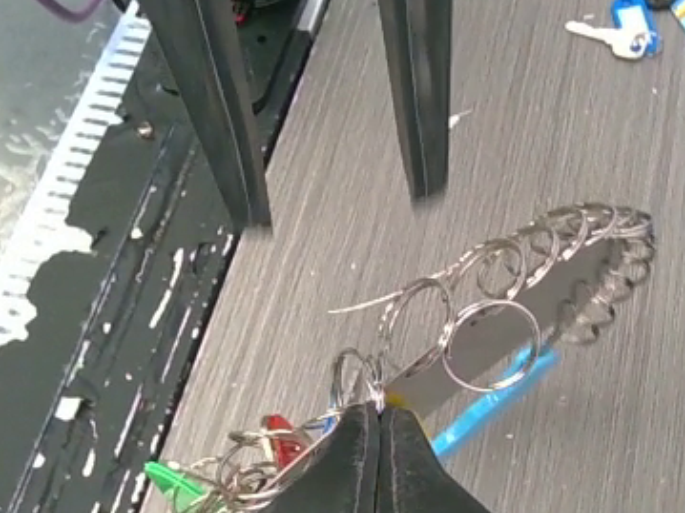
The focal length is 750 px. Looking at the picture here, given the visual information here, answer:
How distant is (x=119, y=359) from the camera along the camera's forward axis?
0.41 m

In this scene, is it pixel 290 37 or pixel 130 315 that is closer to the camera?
pixel 130 315

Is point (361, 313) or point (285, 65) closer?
point (361, 313)

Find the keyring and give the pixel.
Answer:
[554, 260]

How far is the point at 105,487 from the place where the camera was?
381 millimetres

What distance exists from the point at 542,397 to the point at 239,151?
29.6cm

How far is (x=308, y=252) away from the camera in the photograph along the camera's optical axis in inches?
17.05

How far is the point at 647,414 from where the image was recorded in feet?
1.22

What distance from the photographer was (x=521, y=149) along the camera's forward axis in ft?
1.48

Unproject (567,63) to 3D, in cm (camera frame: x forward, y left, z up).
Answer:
(47.8, -14.3, 12.1)

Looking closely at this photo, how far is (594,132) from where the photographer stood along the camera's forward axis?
17.81 inches

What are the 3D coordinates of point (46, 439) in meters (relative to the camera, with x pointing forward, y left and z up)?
(0.395, 0.155, -0.096)

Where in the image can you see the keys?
[220,475]

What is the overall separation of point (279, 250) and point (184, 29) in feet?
1.06

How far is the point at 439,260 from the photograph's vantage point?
42.3 cm

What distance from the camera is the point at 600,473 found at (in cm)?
35.9

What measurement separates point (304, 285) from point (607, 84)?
227 mm

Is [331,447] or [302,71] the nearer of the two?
[331,447]

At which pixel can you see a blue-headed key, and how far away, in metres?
[621, 31], 0.482 metres

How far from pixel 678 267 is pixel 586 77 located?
13.9cm
